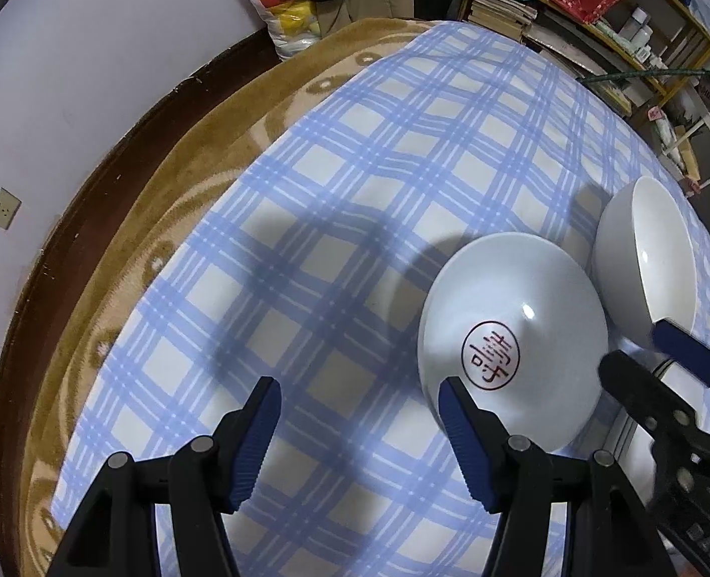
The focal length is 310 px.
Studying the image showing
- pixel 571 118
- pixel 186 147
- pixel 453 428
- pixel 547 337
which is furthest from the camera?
pixel 186 147

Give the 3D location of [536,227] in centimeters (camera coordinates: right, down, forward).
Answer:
(13.2, -4.6, 19.5)

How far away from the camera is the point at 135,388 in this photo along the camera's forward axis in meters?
0.157

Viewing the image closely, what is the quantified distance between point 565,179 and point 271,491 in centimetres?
31.8

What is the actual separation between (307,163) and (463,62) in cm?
22.2

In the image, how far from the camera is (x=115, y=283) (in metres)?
0.187

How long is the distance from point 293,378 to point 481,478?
11.7cm

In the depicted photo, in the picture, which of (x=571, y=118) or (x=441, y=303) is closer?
(x=441, y=303)

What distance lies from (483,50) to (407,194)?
0.277m

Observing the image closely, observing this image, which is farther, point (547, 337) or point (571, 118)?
point (571, 118)

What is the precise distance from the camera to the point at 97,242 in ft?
2.134

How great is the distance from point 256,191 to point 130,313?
0.404 ft

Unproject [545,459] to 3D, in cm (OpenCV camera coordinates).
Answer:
(5.0, 4.5, 6.1)

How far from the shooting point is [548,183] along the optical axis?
0.206 metres

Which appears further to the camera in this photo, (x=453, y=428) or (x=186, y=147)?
(x=186, y=147)

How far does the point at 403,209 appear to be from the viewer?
0.195 metres

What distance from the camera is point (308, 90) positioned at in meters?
0.246

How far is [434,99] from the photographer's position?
231 mm

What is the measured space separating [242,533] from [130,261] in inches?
8.20

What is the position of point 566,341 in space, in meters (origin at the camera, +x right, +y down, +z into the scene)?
(0.125, 0.030, 0.150)

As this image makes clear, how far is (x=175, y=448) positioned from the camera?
5.92 inches

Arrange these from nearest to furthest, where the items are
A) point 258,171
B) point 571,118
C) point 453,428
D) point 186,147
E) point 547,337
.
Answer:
point 453,428, point 547,337, point 258,171, point 571,118, point 186,147

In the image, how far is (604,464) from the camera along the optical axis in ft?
0.174
